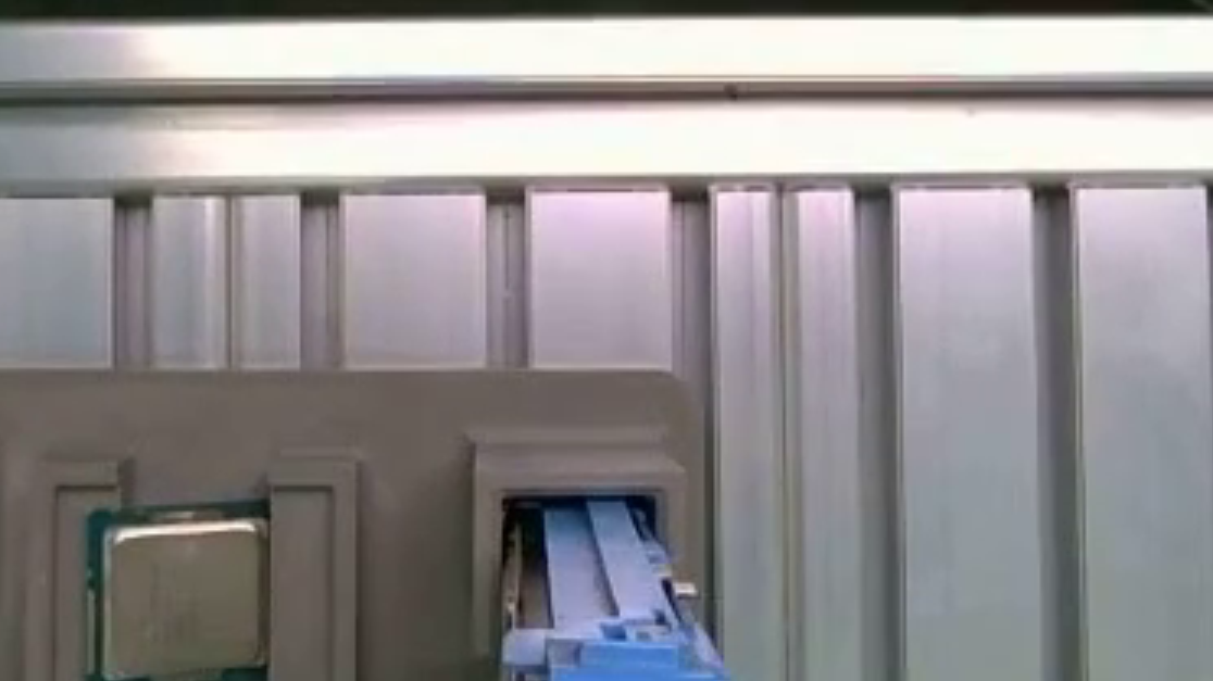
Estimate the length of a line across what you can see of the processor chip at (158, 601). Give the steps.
True size ≈ 3.3 cm
Endpoints: (92, 601), (265, 601)
Apparent size = 265 - 92 = 173 px
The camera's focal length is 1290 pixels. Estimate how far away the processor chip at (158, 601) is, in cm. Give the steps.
Distance from the camera = focal length * true size / apparent size = 1290 * 3.3 / 173 = 24.6 cm
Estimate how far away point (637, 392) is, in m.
0.269
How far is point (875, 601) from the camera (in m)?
0.276
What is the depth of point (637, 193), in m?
0.279
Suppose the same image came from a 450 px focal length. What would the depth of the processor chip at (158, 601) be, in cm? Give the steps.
Distance from the camera = focal length * true size / apparent size = 450 * 3.3 / 173 = 8.6 cm
